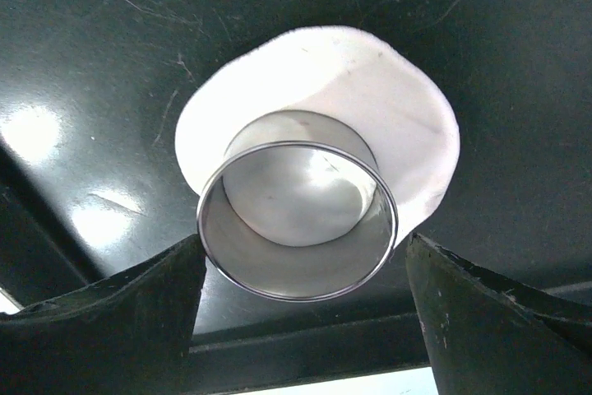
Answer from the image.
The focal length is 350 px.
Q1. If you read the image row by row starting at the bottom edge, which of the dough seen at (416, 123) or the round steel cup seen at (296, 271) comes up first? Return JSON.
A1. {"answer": "the round steel cup"}

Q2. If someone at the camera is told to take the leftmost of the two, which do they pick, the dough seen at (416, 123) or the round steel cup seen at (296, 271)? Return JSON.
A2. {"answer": "the round steel cup"}

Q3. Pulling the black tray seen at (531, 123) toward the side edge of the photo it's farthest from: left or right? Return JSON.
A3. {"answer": "left"}

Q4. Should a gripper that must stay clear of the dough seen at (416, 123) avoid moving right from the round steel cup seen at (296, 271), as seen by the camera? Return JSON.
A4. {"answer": "yes"}

